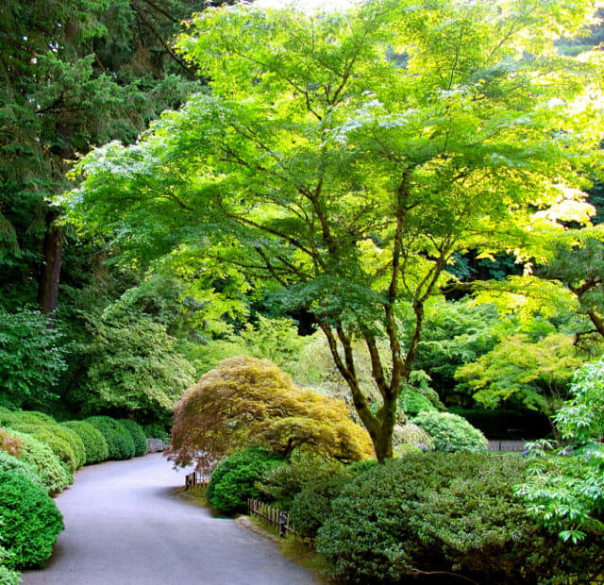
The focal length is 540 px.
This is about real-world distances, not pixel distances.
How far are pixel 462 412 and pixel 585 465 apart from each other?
22903 millimetres

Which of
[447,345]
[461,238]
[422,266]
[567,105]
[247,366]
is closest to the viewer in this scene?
[567,105]

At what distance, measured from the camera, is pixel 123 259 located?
725 centimetres

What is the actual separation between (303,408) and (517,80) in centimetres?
624

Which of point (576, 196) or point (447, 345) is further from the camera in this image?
point (447, 345)

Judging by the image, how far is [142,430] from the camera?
18203mm

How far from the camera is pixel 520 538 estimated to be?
4.13 metres

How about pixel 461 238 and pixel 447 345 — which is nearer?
pixel 461 238

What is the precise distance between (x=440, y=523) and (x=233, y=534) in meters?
4.01

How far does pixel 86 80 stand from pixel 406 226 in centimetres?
1029

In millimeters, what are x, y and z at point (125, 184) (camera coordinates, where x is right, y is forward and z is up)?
(-2111, 6426, 1296)

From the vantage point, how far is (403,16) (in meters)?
6.74

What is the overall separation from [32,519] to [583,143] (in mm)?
7529

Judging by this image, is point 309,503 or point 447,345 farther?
point 447,345

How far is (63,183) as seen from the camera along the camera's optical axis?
13.8 m

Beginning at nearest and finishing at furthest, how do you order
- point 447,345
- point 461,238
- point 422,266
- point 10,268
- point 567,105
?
point 567,105 → point 461,238 → point 422,266 → point 10,268 → point 447,345

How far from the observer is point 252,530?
781 cm

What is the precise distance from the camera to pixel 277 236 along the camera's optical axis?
311 inches

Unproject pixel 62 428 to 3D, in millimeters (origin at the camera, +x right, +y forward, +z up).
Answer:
(-5616, 12578, -3201)

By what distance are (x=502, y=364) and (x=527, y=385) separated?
146 cm

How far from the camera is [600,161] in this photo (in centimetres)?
631

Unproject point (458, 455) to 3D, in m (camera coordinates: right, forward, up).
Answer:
(1.74, 5.98, -1.82)

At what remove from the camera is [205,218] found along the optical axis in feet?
21.8
